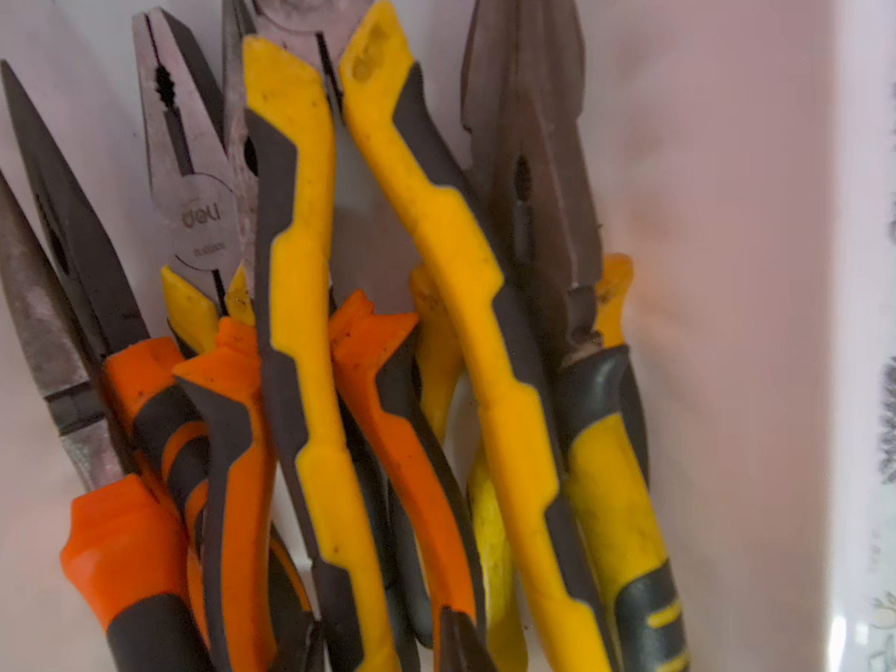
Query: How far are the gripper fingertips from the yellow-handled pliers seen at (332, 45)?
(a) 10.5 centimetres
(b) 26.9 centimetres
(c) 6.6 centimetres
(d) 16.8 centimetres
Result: (a)
